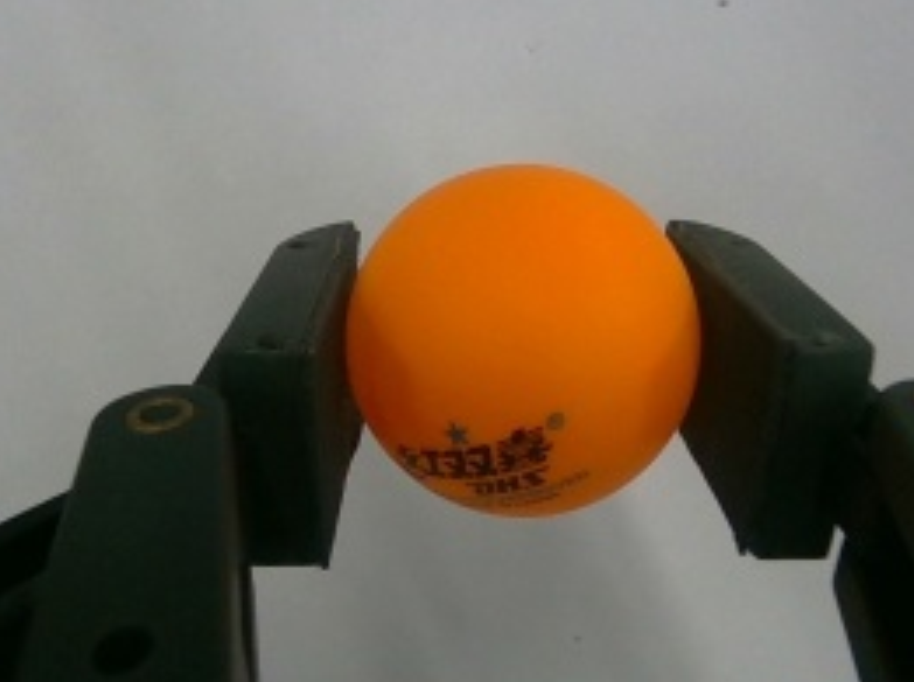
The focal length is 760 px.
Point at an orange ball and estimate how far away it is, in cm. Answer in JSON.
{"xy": [523, 327], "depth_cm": 8.3}
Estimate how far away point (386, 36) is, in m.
0.189
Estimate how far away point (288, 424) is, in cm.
7.9
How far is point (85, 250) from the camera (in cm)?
18.9
